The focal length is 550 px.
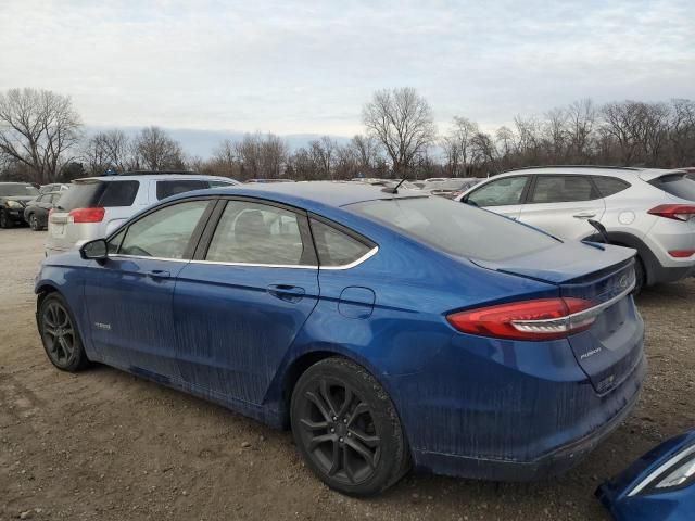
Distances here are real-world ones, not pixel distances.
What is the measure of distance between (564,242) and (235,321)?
198 cm

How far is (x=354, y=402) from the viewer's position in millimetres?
2668

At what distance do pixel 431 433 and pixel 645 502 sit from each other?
2.79 feet

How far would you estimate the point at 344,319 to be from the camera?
8.61ft

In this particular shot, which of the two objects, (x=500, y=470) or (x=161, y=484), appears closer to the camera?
(x=500, y=470)

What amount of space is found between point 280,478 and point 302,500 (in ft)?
0.84

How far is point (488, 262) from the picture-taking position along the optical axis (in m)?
2.60

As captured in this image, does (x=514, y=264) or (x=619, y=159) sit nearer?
(x=514, y=264)

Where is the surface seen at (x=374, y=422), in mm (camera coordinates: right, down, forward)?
(124, 756, 2578)

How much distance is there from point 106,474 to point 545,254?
2673 millimetres

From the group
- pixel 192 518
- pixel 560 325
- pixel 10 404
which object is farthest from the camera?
pixel 10 404

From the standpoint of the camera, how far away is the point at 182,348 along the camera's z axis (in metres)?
3.43

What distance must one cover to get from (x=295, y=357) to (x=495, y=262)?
110 centimetres

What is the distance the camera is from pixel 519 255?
2.82 meters

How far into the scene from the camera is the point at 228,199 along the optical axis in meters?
3.47

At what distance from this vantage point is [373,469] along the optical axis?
2646 mm

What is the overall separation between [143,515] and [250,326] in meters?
1.05

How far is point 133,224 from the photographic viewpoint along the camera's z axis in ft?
13.2

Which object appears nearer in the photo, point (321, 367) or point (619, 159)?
point (321, 367)

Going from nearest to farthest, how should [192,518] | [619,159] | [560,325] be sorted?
[560,325], [192,518], [619,159]

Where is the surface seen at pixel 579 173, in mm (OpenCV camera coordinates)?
(2848, -1074, 6801)

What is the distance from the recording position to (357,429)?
2.70 metres

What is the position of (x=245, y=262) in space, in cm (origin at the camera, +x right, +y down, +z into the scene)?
(-59, 1, 320)
